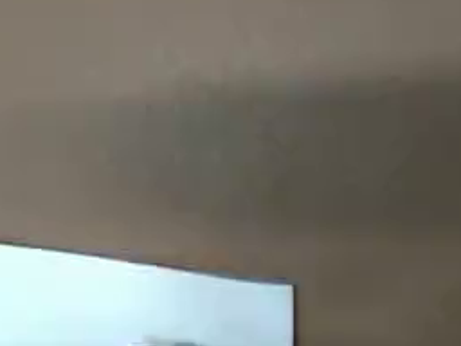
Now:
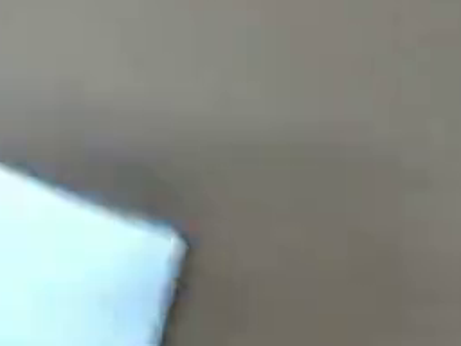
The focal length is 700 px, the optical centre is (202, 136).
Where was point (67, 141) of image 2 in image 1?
[80, 227]
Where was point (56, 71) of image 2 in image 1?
[25, 95]
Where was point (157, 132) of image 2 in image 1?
[242, 153]
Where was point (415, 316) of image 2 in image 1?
out of view
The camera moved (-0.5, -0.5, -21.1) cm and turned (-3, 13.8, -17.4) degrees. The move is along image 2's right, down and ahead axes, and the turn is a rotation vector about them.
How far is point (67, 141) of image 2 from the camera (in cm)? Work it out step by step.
Match in image 1: (80, 227)
Lens distortion: small
Without the rotation = (80, 227) rotated by (3, -13.8, 17.4) degrees = (-120, 126)
Shift in x = -120 − 67 = -187 px
Pixels from centre = -120 − 202 = -322 px
Depth = (focal length × move right − pixels from centre × move ahead) ÷ shift = (700 × (-0.5) − (-322) × (-21.1)) ÷ (-187) = (-350 − 6794.2) ÷ (-187) = -7144.2 ÷ (-187) = 38.2 cm
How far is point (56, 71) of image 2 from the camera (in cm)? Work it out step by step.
Match in image 1: (25, 95)
Lens distortion: small
Without the rotation = (25, 95) rotated by (3, -13.8, 17.4) degrees = (-140, -31)
Shift in x = -140 − 56 = -196 px
Pixels from centre = -140 − 202 = -342 px
Depth = (focal length × move right − pixels from centre × move ahead) ÷ shift = (700 × (-0.5) − (-342) × (-21.1)) ÷ (-196) = (-350 − 7216.2) ÷ (-196) = -7566.2 ÷ (-196) = 38.6 cm
